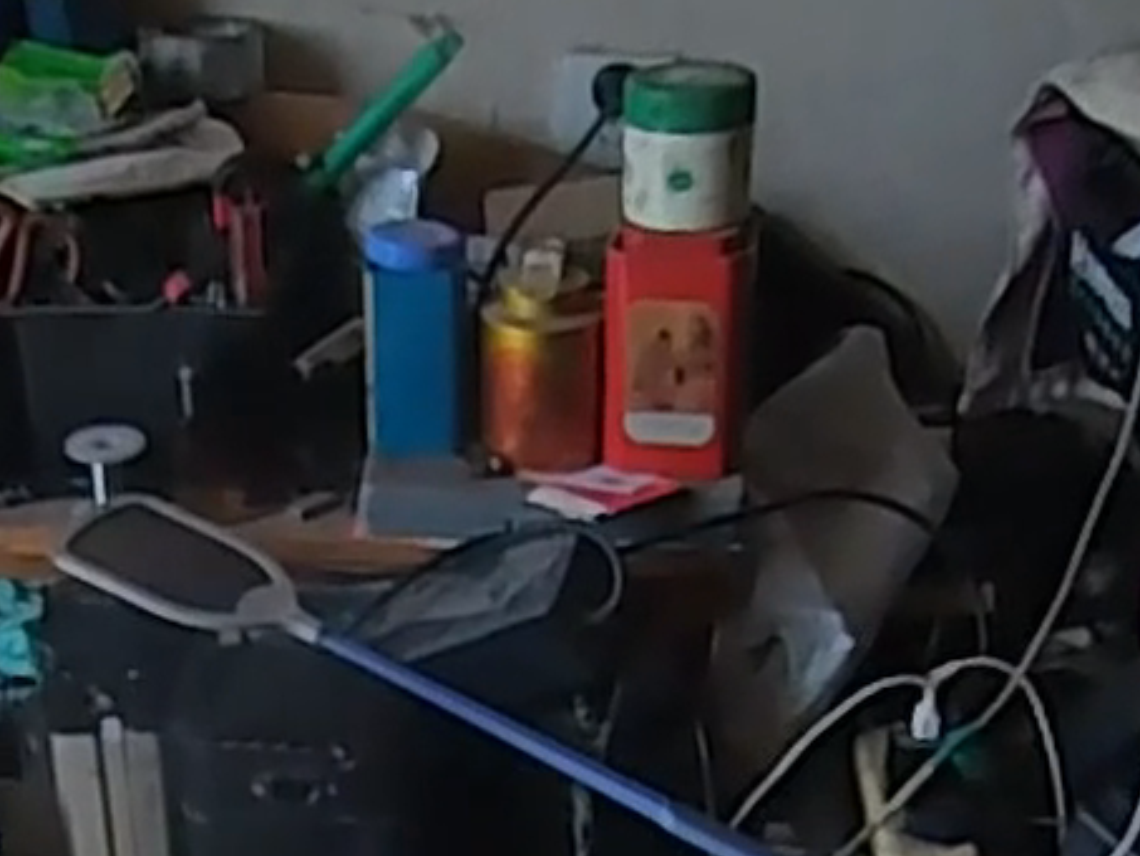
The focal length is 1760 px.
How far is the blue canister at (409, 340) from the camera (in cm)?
111.0
